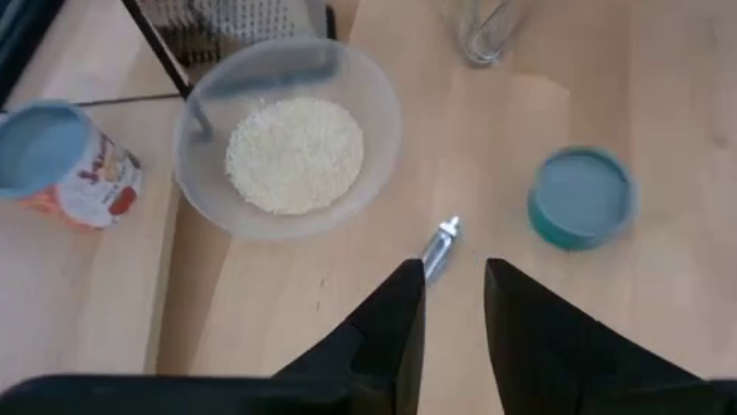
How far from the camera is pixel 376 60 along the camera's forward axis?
16.11 inches

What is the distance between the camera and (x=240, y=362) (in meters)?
0.325

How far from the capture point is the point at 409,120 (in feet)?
1.250

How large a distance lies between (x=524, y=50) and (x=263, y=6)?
21.2 cm

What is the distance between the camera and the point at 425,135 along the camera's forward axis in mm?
374

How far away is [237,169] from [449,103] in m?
0.172

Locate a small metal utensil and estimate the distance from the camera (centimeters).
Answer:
(439, 244), 32.1 centimeters

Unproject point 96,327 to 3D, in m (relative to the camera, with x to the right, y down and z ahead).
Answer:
(-0.160, 0.071, 0.299)

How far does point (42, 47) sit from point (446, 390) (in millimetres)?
468

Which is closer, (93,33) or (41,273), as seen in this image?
(41,273)

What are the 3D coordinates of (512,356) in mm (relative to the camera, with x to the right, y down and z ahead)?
(25, 26, 83)

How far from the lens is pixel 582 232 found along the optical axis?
11.68 inches

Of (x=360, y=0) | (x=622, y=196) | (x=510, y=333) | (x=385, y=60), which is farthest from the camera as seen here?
(x=360, y=0)

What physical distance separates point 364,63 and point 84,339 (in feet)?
0.822

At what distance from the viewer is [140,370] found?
0.286m

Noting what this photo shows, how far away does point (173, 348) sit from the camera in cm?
33.5

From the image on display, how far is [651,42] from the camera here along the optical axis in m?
0.380

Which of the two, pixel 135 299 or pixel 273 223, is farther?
pixel 273 223
